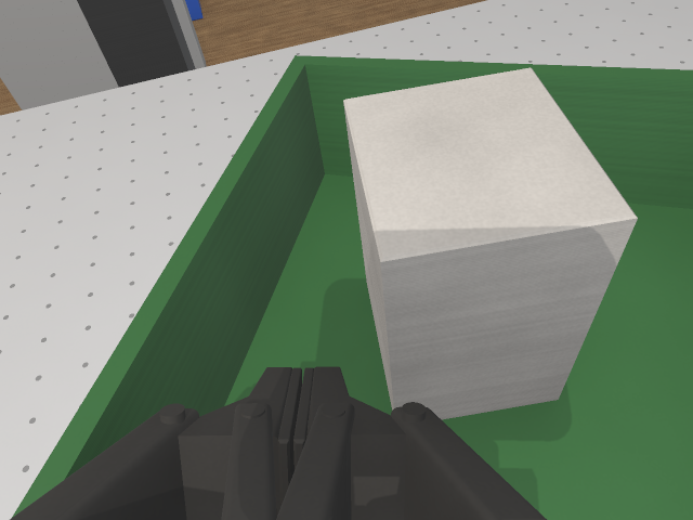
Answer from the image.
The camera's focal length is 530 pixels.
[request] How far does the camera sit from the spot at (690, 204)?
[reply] 18.3 cm.
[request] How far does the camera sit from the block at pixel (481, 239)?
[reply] 9.1 cm.
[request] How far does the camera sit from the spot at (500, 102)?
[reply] 11.6 cm.
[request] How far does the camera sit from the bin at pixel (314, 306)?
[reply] 17.5 cm.
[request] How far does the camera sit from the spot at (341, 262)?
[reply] 18.6 cm.
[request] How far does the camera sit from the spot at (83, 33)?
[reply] 147.0 cm.
